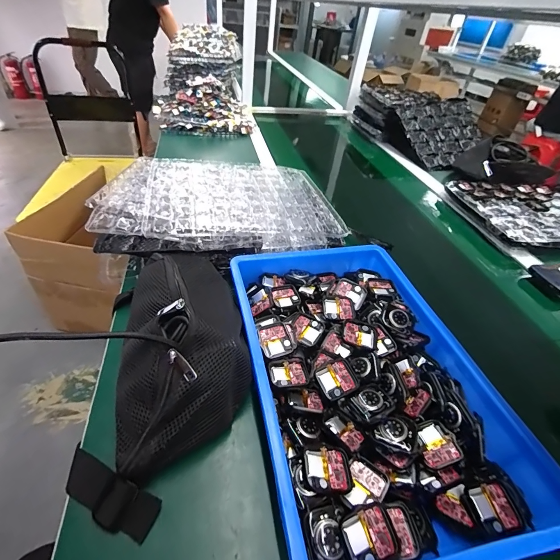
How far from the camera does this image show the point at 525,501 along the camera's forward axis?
12.38 inches

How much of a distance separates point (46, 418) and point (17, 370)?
239 mm

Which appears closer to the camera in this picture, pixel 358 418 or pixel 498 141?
pixel 358 418

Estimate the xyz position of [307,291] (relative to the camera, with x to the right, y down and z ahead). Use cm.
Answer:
(3.7, 1.6, 45.1)

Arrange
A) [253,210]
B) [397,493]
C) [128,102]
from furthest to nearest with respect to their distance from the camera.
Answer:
[128,102] > [253,210] > [397,493]

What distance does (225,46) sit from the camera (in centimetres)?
129.7

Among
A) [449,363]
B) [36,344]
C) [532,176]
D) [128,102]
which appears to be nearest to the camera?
[449,363]

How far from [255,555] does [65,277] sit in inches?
42.60

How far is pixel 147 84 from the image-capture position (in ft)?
7.434

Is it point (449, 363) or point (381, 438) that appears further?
point (449, 363)

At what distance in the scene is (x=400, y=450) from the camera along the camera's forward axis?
12.08 inches

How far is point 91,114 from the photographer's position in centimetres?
185.7

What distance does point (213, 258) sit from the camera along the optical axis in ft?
1.654

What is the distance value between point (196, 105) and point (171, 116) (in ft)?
0.301

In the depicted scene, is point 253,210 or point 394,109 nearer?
point 253,210

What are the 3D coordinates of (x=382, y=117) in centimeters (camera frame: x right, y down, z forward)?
(34.8, -56.4, 109.5)

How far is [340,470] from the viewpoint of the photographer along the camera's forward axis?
0.951 ft

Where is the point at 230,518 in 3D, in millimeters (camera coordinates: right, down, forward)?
(-47, 218, 292)

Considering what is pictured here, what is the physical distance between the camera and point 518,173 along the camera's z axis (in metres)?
0.885

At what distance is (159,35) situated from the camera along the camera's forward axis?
2.027m

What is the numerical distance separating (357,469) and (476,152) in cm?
93.6

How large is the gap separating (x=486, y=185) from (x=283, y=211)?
1.979 feet

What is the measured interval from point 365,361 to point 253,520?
0.630 ft
